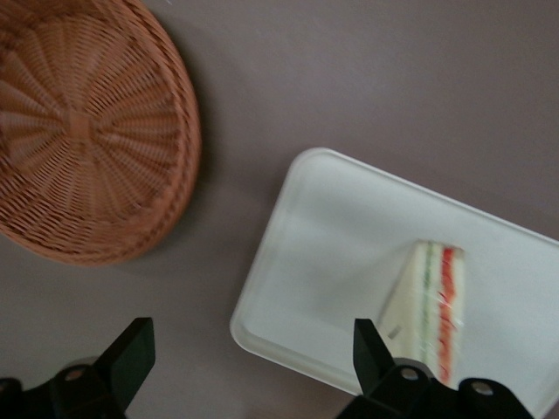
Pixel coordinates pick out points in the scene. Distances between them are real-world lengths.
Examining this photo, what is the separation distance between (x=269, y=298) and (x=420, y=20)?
0.332 m

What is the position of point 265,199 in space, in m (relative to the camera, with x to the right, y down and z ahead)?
(-0.018, -0.016, 0.378)

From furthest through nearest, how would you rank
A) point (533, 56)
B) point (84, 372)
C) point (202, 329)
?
point (202, 329) > point (533, 56) > point (84, 372)

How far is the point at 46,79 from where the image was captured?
35.9cm

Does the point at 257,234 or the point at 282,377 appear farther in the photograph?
the point at 282,377

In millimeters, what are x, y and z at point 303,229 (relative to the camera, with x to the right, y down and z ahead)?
(24, 17, 380)

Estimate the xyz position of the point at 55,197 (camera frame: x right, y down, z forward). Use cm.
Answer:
(-26.8, -1.9, 39.8)

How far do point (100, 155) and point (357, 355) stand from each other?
1.159ft

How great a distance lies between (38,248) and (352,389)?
0.407 meters

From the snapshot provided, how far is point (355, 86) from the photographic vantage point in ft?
1.098

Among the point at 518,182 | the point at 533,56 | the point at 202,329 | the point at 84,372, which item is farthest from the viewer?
the point at 202,329

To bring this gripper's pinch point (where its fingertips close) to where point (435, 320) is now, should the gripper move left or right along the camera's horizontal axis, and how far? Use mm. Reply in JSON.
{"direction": "right", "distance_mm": 157}

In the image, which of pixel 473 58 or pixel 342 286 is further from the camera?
pixel 342 286

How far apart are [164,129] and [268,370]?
0.323 meters

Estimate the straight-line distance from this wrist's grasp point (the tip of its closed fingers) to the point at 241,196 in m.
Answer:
0.231

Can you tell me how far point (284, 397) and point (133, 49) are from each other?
1.481ft

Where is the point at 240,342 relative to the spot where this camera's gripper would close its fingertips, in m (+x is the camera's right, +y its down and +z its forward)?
(-0.040, 0.109, 0.260)

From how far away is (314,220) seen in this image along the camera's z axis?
1.235ft

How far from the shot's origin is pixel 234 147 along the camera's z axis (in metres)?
0.366

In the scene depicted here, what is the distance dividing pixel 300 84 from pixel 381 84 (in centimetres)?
7.9

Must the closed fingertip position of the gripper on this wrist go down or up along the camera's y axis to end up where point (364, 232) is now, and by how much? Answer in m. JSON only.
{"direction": "up", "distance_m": 0.032}

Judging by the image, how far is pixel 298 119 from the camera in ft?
1.148

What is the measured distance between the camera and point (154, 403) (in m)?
0.483

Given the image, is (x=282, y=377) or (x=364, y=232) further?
(x=282, y=377)

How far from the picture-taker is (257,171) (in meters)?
0.370

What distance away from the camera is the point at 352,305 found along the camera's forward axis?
399mm

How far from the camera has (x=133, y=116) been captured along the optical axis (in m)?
0.356
